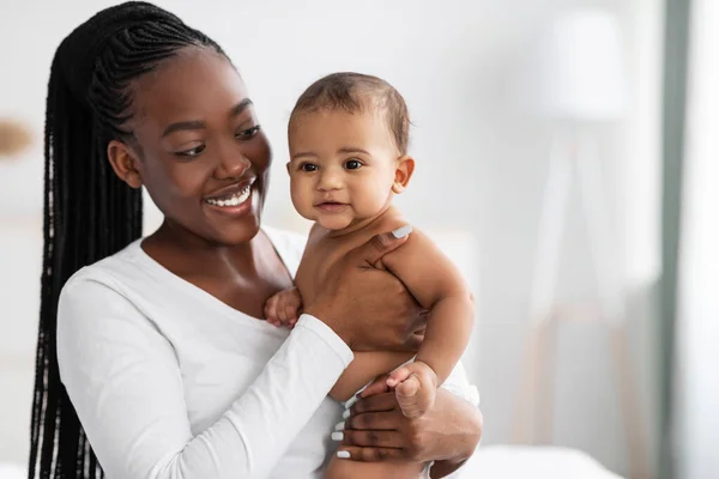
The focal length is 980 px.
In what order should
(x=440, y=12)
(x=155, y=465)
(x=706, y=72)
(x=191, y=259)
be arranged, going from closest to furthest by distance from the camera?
(x=155, y=465), (x=191, y=259), (x=706, y=72), (x=440, y=12)

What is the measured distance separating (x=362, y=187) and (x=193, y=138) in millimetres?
259

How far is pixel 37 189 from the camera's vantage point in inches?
133

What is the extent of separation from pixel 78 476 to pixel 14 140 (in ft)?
6.53

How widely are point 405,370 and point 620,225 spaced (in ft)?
8.86

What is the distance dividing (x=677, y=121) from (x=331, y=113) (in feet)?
7.73

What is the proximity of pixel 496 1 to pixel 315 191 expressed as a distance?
8.21ft

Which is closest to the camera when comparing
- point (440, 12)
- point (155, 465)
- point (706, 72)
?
point (155, 465)

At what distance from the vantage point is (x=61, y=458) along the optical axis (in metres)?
1.65

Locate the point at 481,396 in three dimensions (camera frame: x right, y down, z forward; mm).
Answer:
(463, 600, 3717)

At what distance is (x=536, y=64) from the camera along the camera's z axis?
344 centimetres

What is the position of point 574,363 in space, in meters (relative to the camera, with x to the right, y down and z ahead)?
(0.83, 0.48, 3.76)

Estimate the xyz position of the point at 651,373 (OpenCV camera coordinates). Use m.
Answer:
(1.12, 0.51, 3.76)

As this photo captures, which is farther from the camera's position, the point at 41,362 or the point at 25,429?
the point at 25,429

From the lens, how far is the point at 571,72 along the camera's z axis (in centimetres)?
339

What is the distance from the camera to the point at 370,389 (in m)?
1.37

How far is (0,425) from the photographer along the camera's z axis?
10.9ft

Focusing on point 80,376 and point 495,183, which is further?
point 495,183

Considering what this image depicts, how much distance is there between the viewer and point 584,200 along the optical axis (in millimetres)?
3711

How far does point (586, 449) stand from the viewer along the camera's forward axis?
149 inches

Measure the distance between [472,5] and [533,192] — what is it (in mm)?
740

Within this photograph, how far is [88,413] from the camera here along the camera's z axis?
132 cm
